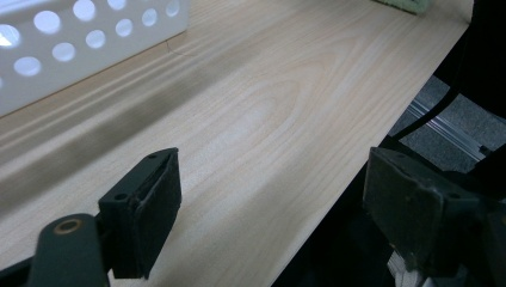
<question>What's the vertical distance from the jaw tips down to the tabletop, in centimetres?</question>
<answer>1.9 cm</answer>
